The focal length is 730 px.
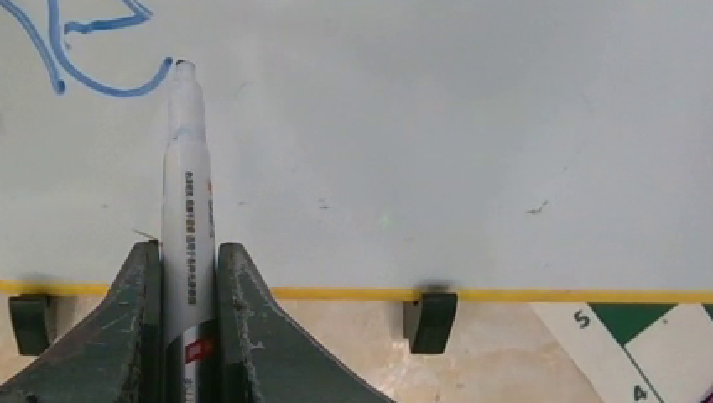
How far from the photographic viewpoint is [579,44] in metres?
0.209

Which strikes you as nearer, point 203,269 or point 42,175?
point 203,269

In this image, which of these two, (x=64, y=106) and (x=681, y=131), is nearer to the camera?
(x=64, y=106)

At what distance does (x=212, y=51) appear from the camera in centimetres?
19.7

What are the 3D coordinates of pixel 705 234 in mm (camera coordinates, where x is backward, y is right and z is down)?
(-276, 117, 10)

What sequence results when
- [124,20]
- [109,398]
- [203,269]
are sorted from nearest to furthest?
[109,398] → [203,269] → [124,20]

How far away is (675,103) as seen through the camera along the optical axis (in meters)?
0.229

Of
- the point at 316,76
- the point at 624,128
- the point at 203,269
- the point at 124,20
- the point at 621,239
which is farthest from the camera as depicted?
the point at 621,239

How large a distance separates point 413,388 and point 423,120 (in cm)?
13.2

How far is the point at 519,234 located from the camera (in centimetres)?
26.7

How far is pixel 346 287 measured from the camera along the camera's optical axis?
28.0 cm

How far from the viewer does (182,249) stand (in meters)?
0.122

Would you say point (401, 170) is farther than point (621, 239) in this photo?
No

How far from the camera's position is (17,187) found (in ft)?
0.739

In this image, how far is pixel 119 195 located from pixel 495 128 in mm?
121

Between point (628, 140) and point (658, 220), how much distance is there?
0.042 metres

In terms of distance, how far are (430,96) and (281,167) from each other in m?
0.051

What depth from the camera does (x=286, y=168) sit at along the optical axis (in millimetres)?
233

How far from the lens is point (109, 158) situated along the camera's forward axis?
221 millimetres

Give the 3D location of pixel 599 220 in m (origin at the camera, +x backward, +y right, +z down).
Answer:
(-0.265, 0.080, 0.006)

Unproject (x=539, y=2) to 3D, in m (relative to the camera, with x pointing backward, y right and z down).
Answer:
(-0.197, 0.046, -0.052)

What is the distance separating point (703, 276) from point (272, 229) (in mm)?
160

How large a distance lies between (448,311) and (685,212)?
0.279ft
